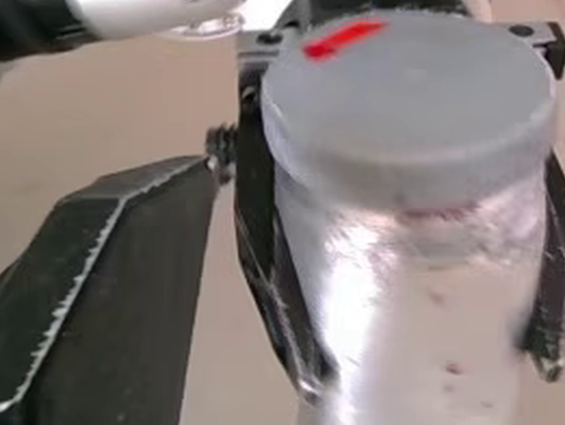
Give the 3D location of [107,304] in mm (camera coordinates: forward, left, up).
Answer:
(74, 14, -7)

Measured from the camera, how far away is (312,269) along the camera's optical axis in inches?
5.47

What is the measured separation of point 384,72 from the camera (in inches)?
5.33

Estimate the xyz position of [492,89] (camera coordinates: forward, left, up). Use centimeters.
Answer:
(12.9, -3.3, 1.9)

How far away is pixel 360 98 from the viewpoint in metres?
0.129

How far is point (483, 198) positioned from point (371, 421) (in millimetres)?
49

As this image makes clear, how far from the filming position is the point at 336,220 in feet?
0.415

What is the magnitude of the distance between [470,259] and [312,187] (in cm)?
2.6

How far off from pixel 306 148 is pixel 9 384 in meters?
0.067

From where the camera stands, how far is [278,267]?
0.483 ft

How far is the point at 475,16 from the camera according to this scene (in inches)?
7.41

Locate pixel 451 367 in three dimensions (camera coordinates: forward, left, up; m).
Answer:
(0.141, -0.028, -0.025)

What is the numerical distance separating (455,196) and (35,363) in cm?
7.1

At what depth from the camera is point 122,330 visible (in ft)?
0.254

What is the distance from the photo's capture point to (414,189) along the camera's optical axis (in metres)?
0.120

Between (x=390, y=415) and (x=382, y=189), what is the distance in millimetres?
48

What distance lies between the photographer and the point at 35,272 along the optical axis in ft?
0.240
